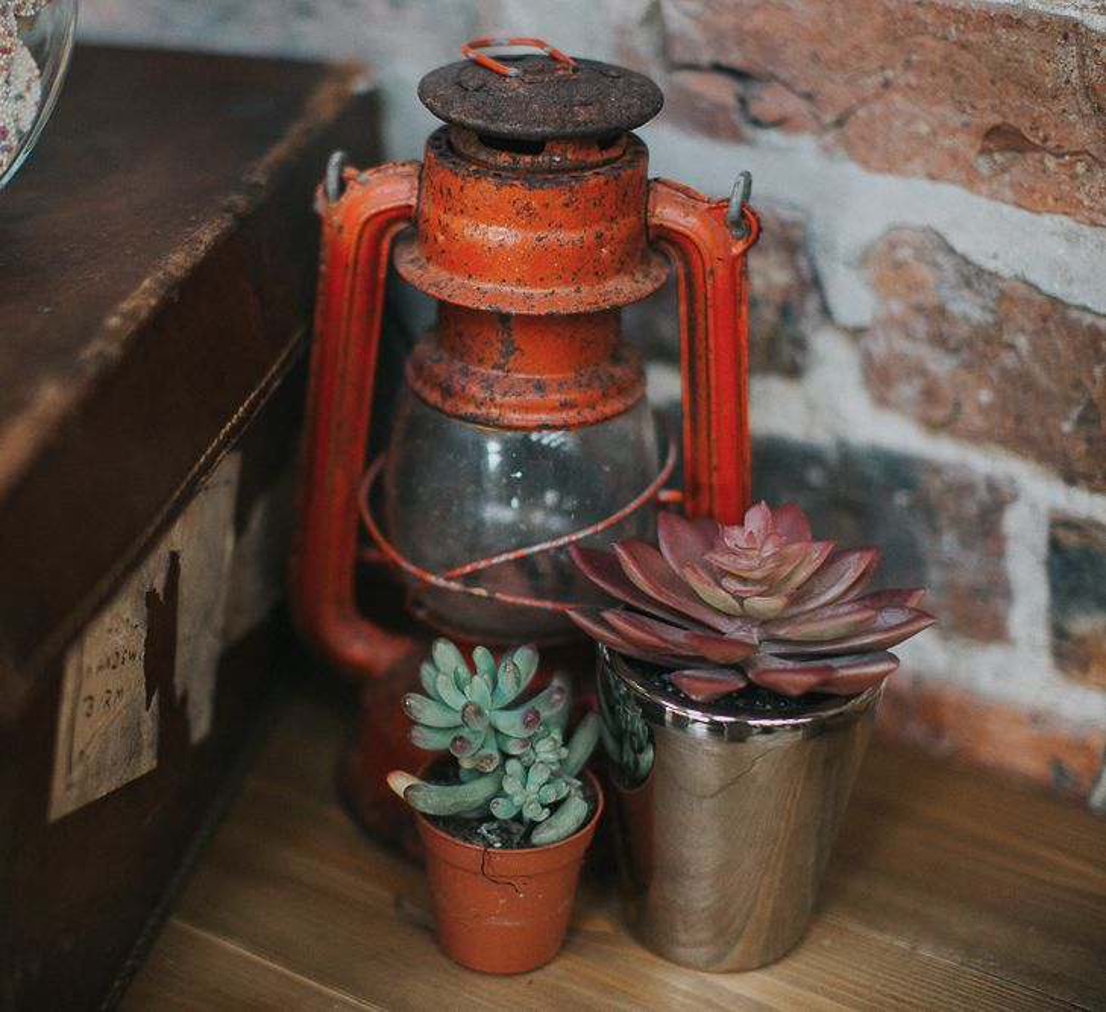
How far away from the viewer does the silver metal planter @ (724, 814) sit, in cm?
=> 62.0
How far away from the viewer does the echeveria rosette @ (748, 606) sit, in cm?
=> 60.2
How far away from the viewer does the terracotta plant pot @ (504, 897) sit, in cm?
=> 63.1
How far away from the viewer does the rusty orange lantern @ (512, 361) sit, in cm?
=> 63.9
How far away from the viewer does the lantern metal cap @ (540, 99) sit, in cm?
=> 59.9
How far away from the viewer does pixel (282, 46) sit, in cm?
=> 76.5
